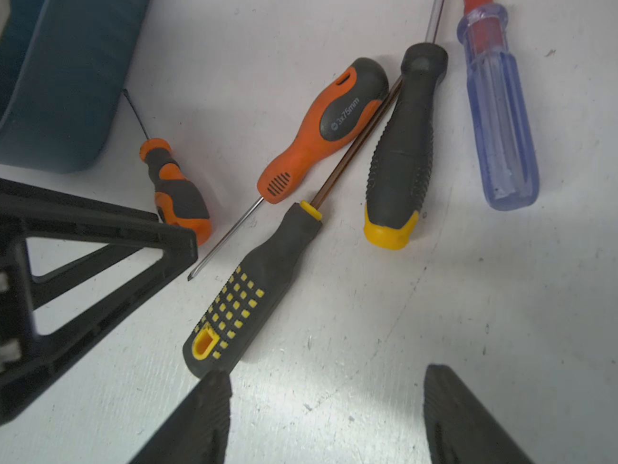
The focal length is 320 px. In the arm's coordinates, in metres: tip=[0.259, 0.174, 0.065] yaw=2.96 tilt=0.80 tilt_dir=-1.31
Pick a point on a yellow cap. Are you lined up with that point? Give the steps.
Yellow cap: at (386, 237)
Going straight down, the gripper lands at: (364, 346)
Gap right in the image ≈ 0.016 m
Gap up in the image ≈ 0.043 m
Image right, in the arm's axes = (cos(yaw), sin(yaw)) = (cos(2.96), sin(2.96)) = (-0.984, 0.181)
Image up, in the arm's axes = (-sin(yaw), cos(yaw)) = (-0.181, -0.984)
Move = gap right × image right + gap up × image up = 0.016 × (-0.984, 0.181) + 0.043 × (-0.181, -0.984) = (-0.024, -0.039) m
Target = tip + move = (0.259, 0.174) + (-0.024, -0.039) = (0.235, 0.135) m
Length of the move = √((-0.024)² + (-0.039)²) = 0.046 m
Lined up (within 0.02 m)? 0.046 ≥ 0.02, so no
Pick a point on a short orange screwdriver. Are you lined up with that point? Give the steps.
Short orange screwdriver: at (342, 110)
Going straight down, the gripper lands at: (364, 346)
Gap right in the image ≈ -0.002 m
Gap up in the image ≈ 0.098 m
Image right, in the arm's axes = (cos(yaw), sin(yaw)) = (cos(2.96), sin(2.96)) = (-0.984, 0.181)
Image up, in the arm's axes = (-sin(yaw), cos(yaw)) = (-0.181, -0.984)
Move = gap right × image right + gap up × image up = -0.002 × (-0.984, 0.181) + 0.098 × (-0.181, -0.984) = (-0.016, -0.097) m
Target = tip + move = (0.259, 0.174) + (-0.016, -0.097) = (0.243, 0.077) m
Length of the move = √((-0.016)² + (-0.097)²) = 0.098 m
Lined up (within 0.02 m)? 0.098 ≥ 0.02, so no
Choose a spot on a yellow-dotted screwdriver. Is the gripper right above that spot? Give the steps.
Yellow-dotted screwdriver: at (240, 309)
Going straight down, the gripper lands at: (364, 346)
Gap right in the image ≈ -0.052 m
Gap up in the image ≈ 0.014 m
Image right, in the arm's axes = (cos(yaw), sin(yaw)) = (cos(2.96), sin(2.96)) = (-0.984, 0.181)
Image up, in the arm's axes = (-sin(yaw), cos(yaw)) = (-0.181, -0.984)
Move = gap right × image right + gap up × image up = -0.052 × (-0.984, 0.181) + 0.014 × (-0.181, -0.984) = (0.049, -0.023) m
Target = tip + move = (0.259, 0.174) + (0.049, -0.023) = (0.308, 0.151) m
Length of the move = √(0.049² + (-0.023)²) = 0.054 m
Lined up (within 0.02 m)? 0.054 ≥ 0.02, so no
